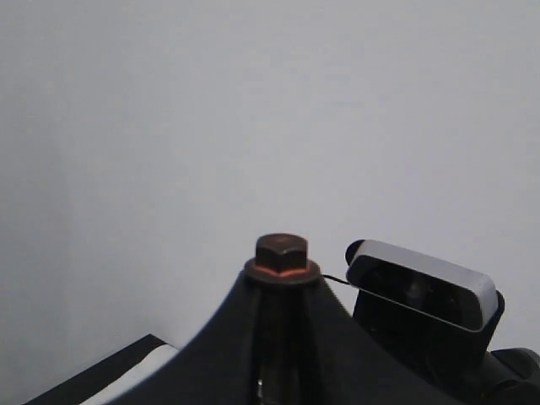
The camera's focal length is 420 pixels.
Determine whether the spot at column 248, row 105 is positioned at a distance of less than 1500 millimetres from the camera.
[1] No
[2] Yes
Answer: [2]
Which object has the greater depth, the spot at column 407, row 13 or the spot at column 75, row 186?
[1] the spot at column 75, row 186
[2] the spot at column 407, row 13
Answer: [1]
distance the spot at column 423, row 357 and the spot at column 248, row 105
[1] 825 millimetres
[2] 370 millimetres
[3] 552 millimetres
Answer: [3]
Let me know the depth of the spot at column 406, row 148.
[1] 329 millimetres
[2] 641 millimetres
Answer: [2]
